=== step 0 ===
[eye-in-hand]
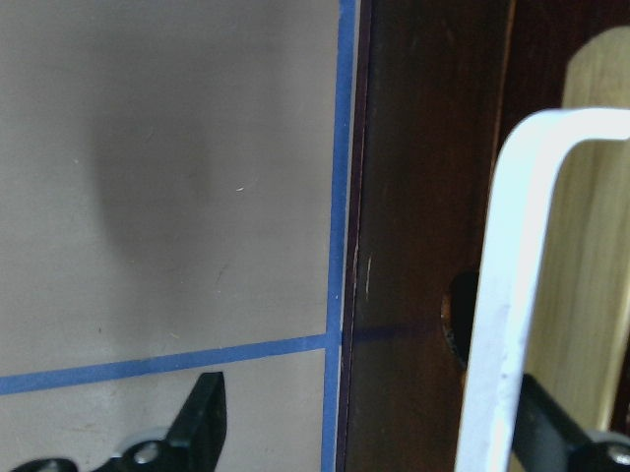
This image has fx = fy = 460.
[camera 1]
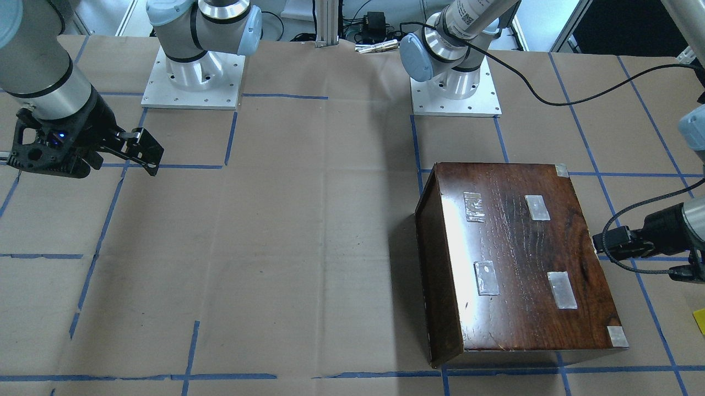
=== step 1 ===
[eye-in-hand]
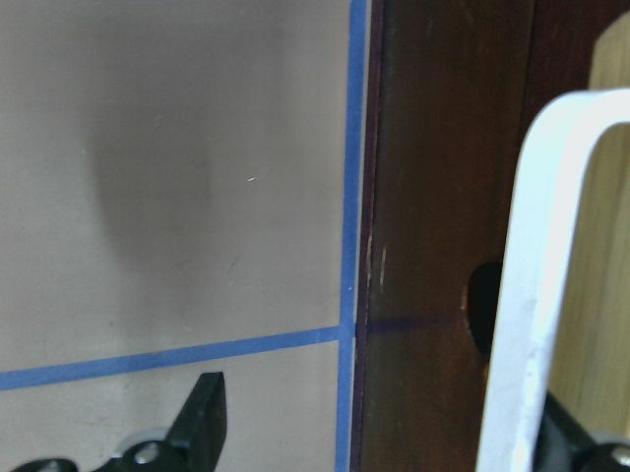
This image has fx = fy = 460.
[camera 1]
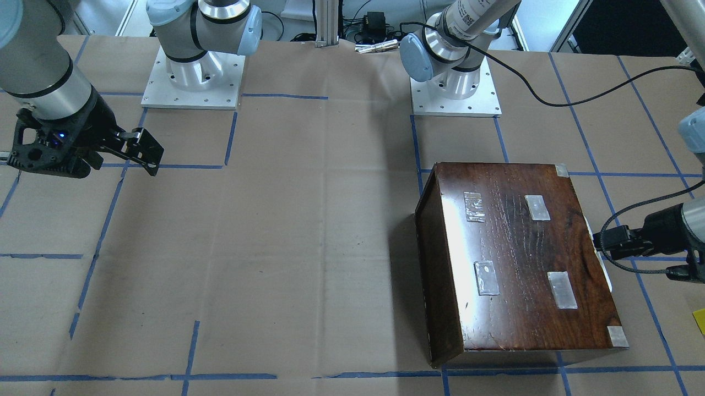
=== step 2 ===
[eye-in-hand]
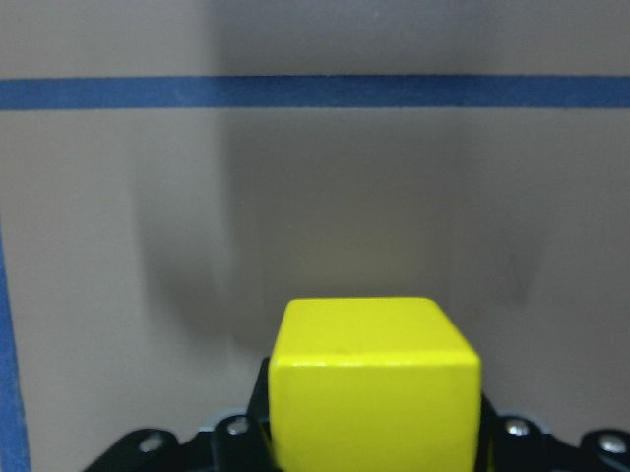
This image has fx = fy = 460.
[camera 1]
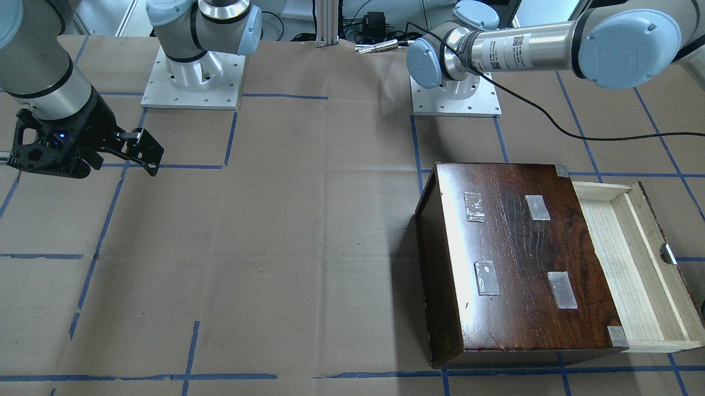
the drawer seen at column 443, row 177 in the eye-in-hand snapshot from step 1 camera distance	226 millimeters
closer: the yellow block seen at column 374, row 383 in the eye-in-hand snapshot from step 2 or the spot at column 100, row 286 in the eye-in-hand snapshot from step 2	The yellow block seen at column 374, row 383 in the eye-in-hand snapshot from step 2
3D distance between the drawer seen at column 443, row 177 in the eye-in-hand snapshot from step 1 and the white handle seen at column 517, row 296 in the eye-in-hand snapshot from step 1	118 millimeters
